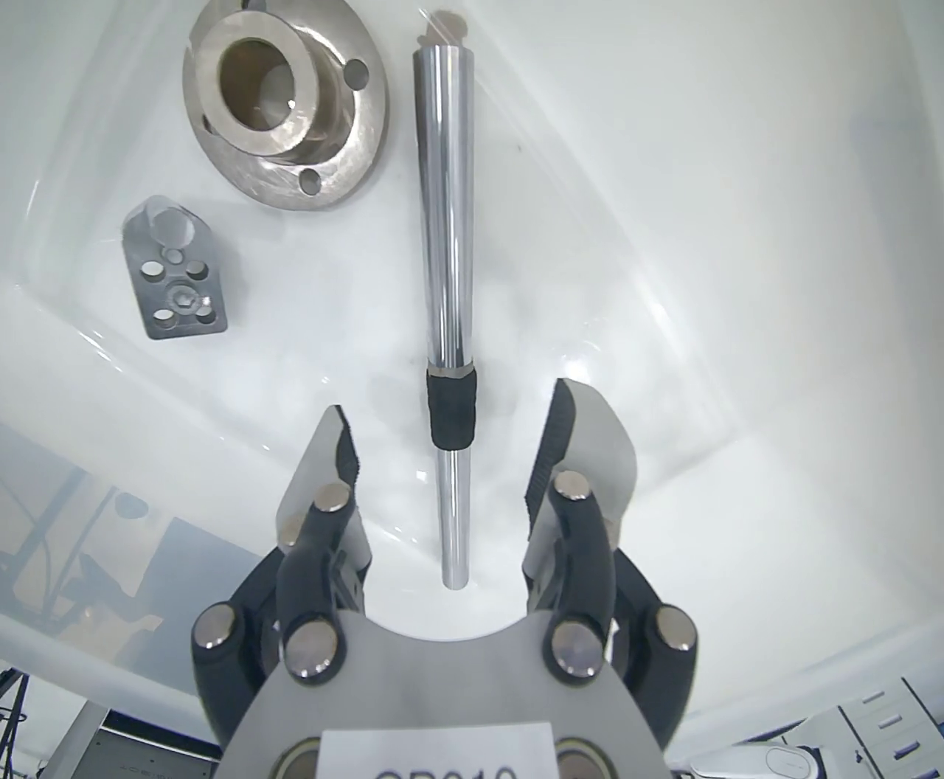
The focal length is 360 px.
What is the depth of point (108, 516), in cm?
19.1
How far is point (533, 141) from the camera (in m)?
0.108
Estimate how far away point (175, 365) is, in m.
0.146
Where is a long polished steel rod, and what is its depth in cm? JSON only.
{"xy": [442, 220], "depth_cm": 11.1}
